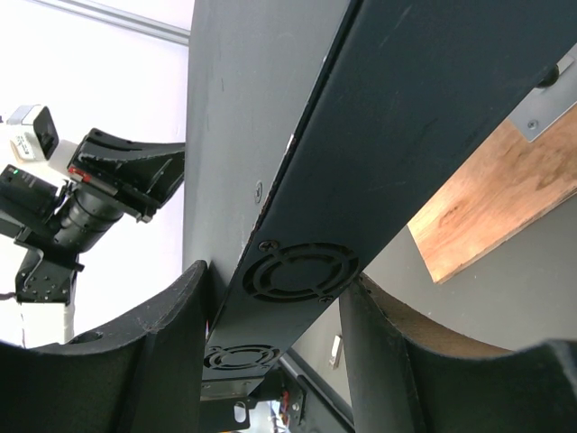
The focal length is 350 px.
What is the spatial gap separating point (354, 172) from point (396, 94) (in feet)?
0.062

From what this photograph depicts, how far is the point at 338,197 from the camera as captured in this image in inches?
3.18

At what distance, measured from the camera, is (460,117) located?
67 mm

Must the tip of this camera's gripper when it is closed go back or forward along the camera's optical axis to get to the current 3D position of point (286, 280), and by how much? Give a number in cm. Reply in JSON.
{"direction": "back", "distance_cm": 3.9}

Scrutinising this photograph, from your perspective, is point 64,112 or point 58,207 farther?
point 64,112

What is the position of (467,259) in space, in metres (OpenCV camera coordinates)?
(0.195, 0.043, 0.382)

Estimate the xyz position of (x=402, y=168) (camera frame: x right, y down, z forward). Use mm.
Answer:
(25, -11, 76)

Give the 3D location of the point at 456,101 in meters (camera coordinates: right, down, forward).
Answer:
(0.031, -0.021, 0.064)

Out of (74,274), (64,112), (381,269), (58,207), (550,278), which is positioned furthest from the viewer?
(64,112)

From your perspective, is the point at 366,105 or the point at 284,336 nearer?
the point at 366,105

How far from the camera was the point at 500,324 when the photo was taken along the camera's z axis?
350 millimetres

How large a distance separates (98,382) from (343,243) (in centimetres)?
6.5

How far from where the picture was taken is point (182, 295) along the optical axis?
0.102 meters

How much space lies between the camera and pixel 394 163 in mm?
74

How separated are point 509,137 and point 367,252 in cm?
32.8

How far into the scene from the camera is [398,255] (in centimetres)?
49.4

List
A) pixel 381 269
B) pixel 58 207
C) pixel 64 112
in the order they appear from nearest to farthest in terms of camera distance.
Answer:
pixel 58 207 → pixel 381 269 → pixel 64 112

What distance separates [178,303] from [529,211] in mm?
345

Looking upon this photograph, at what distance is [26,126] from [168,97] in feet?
2.099

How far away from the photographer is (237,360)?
16.6 centimetres

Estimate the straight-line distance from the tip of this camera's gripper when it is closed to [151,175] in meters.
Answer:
0.285

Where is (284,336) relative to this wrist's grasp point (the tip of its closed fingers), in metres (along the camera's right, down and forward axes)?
(0.002, 0.029, 0.001)

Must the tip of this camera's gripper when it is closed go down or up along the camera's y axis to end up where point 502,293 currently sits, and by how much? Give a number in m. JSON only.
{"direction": "down", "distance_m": 0.054}

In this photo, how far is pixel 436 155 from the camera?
74 mm

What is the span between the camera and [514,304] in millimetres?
340

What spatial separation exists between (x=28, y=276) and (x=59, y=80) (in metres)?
0.609

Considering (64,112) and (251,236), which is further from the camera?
(64,112)
